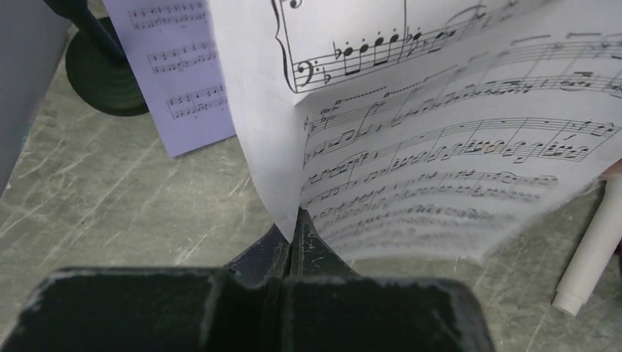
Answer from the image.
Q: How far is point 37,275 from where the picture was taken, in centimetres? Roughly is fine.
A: 31 cm.
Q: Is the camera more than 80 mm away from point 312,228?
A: Yep.
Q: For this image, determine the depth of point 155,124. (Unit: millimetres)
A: 333 mm.
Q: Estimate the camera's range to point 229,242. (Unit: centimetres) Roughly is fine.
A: 35 cm.
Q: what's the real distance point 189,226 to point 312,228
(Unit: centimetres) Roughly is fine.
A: 27 cm.
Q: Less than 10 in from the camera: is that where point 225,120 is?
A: Nope.
